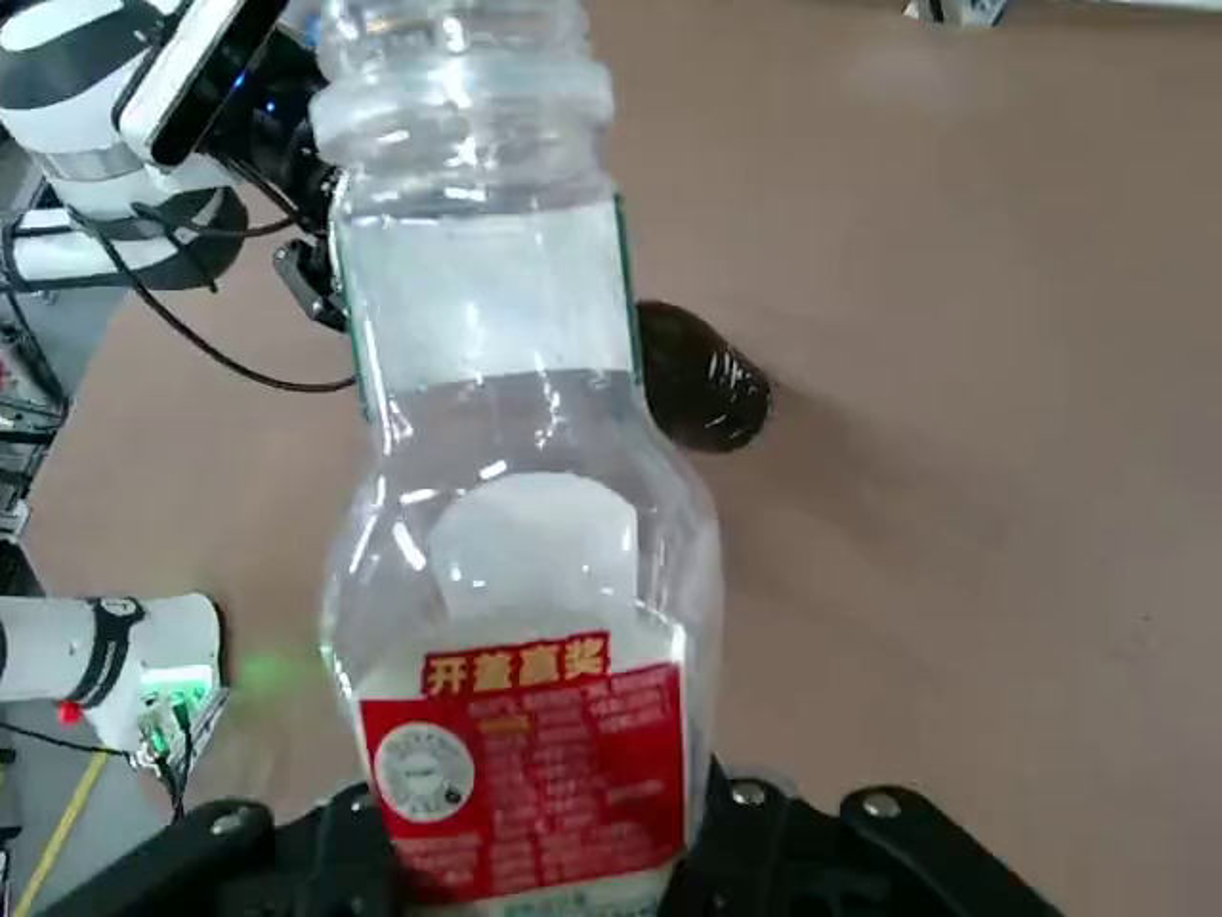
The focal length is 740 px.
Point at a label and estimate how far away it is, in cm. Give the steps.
Pixel: (527, 778)
Edges: (375, 782), (682, 770)
Apparent span = √((682 − 375)² + (782 − 770)²) = 307 px
Actual span ≈ 3.8 cm
Distance from the camera = focal length × actual span / apparent span = 740 × 3.8 / 307 = 9.2 cm
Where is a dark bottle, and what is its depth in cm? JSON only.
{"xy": [707, 392], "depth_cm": 53.2}
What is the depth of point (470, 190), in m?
0.09
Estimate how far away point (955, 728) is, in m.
0.50
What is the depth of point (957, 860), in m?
0.09
